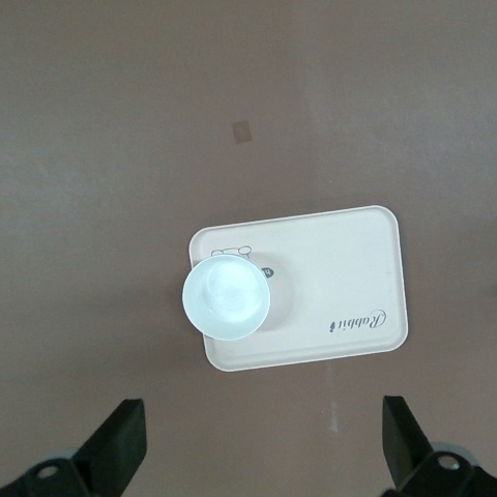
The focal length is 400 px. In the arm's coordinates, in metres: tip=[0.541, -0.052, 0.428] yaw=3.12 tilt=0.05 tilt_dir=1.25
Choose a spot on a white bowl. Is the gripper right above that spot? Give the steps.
White bowl: pixel (227, 289)
Going straight down, the gripper lands at: (288, 254)
Offset right in the picture ≈ -0.090 m
Offset up in the picture ≈ -0.047 m
Picture right, in the arm's axes = (cos(yaw), sin(yaw)) = (cos(3.12), sin(3.12)) = (-1.000, 0.022)
Picture up, in the arm's axes = (-sin(yaw), cos(yaw)) = (-0.022, -1.000)
Move = offset right · picture right + offset up · picture up = -0.090 · (-1.000, 0.022) + (-0.047) · (-0.022, -1.000) = (0.091, 0.045) m
New position = tip + move = (0.541, -0.052) + (0.091, 0.045) = (0.632, -0.007) m
Distance to move = √(0.091² + 0.045²) = 0.102 m
Lined up (within 0.02 m)? 0.102 ≥ 0.02, so no
